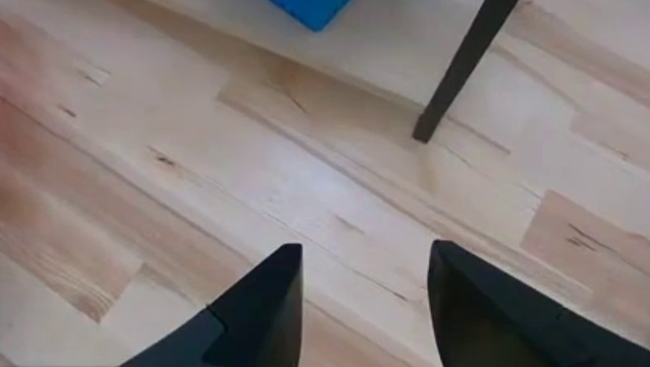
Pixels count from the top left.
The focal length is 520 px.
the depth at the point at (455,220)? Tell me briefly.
Somewhere near 32.0 centimeters.
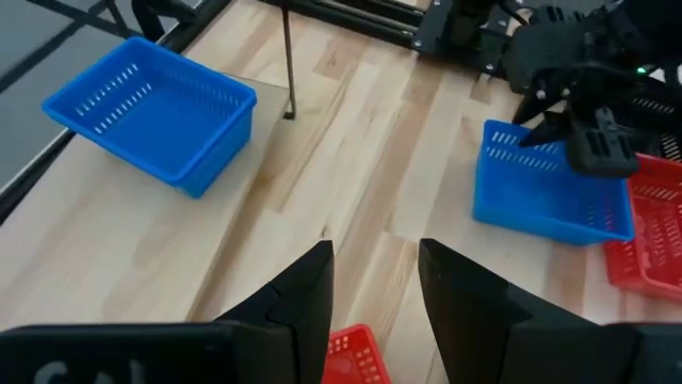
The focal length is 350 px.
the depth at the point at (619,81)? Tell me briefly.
Somewhere near 26.8 centimeters.
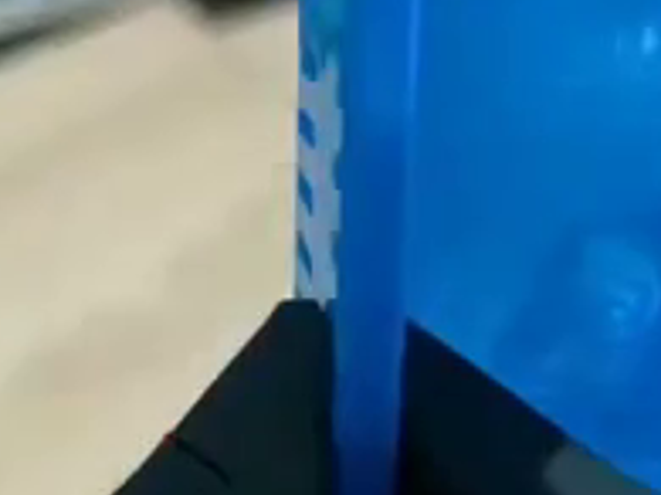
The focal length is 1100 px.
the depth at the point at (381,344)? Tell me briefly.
Somewhere near 7.8 centimeters.
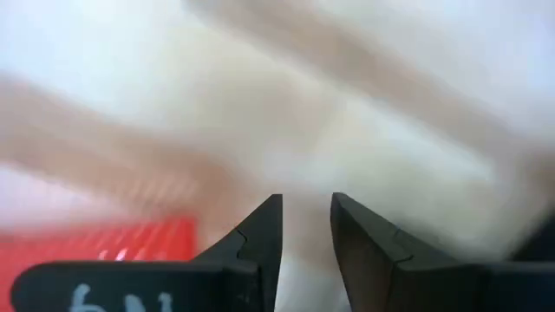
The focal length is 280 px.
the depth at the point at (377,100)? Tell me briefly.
Somewhere near 12.3 centimeters.
